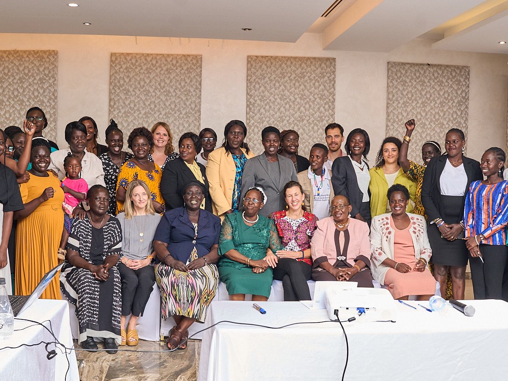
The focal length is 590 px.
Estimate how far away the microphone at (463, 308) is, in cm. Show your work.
Edge pixels: (447, 301), (475, 311)
Actual size across the line of sight ≈ 14.0 cm
Apparent size = √((475 - 447)² + (311 - 301)²) = 30 px
Depth = focal length · actual size / apparent size = 590 · 14.0 / 30 = 275.3 cm
